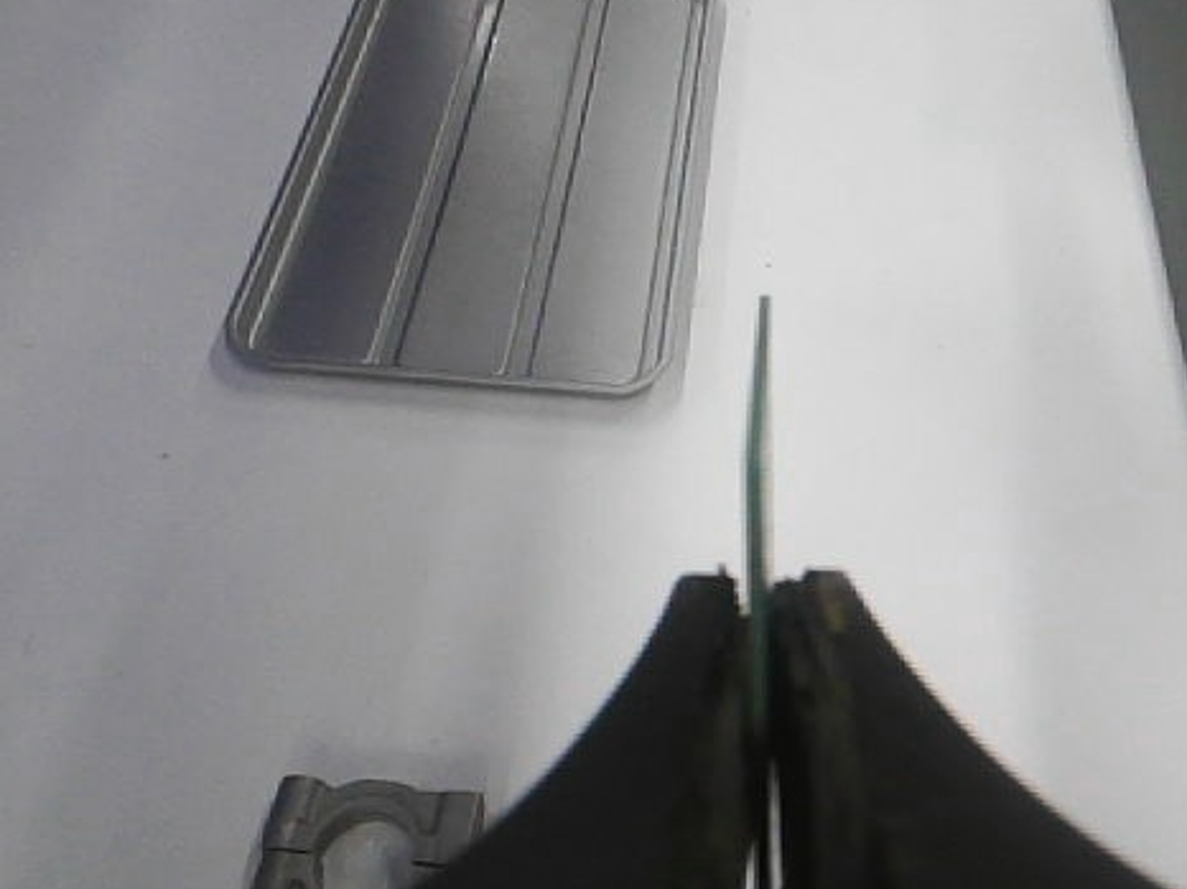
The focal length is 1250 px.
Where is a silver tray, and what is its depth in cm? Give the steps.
Position in the image: (485, 215)
Endpoints: (299, 146), (699, 186)
Size in pixels = √((699 - 299)² + (186 - 146)²) = 402 px
True size ≈ 14.9 cm
Distance from the camera = focal length · true size / size in pixels = 1250 · 14.9 / 402 = 46.3 cm
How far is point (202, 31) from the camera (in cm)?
51.2
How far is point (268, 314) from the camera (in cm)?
42.3
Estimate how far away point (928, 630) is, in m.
0.37
